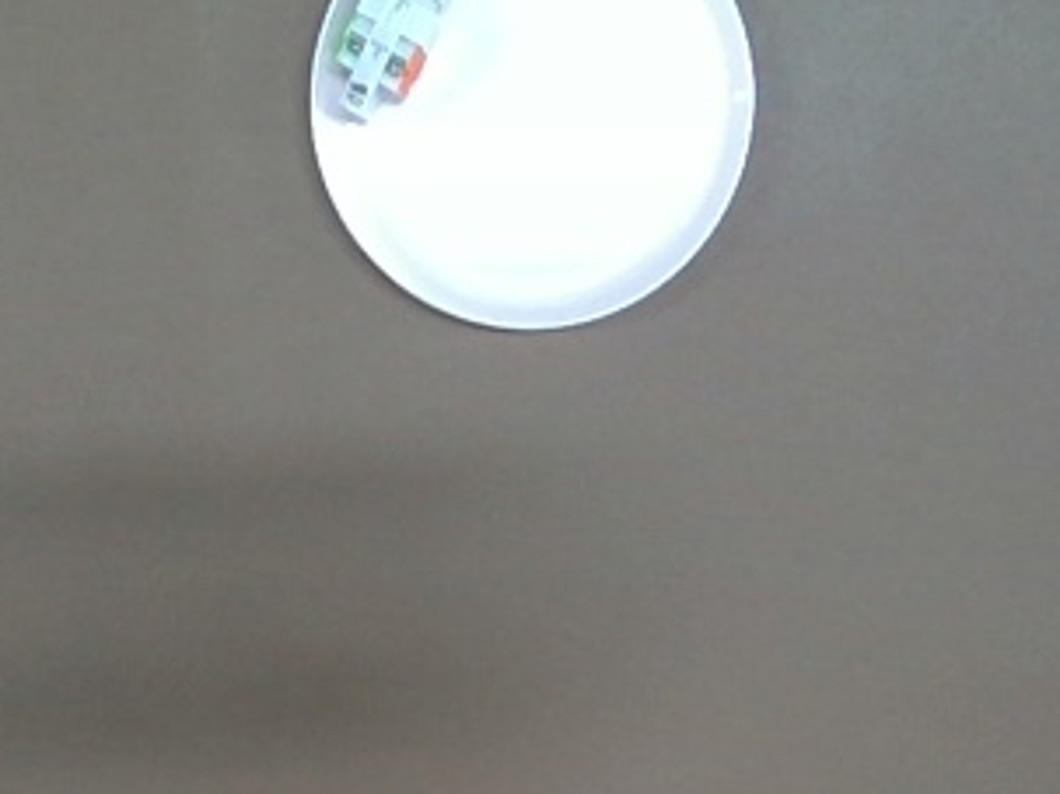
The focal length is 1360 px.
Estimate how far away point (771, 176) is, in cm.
57.9
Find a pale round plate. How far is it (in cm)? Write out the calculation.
Pixel: (561, 159)
Edges: (313, 97), (753, 97)
Span in pixels = 753 - 313 = 440 px
Physical span ~ 18.4 cm
Depth = focal length * physical span / span in pixels = 1360 * 18.4 / 440 = 56.9 cm
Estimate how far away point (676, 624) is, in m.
0.625
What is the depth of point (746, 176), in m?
0.579
